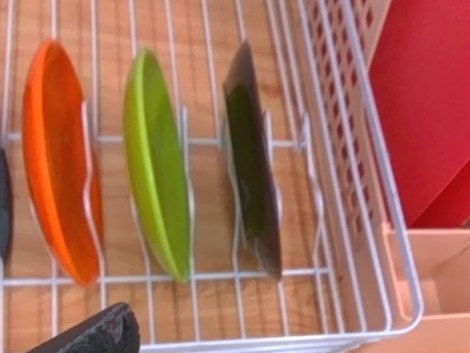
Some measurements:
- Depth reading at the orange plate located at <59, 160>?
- approximately 37.8 centimetres
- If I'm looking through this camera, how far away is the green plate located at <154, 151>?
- approximately 38.1 centimetres
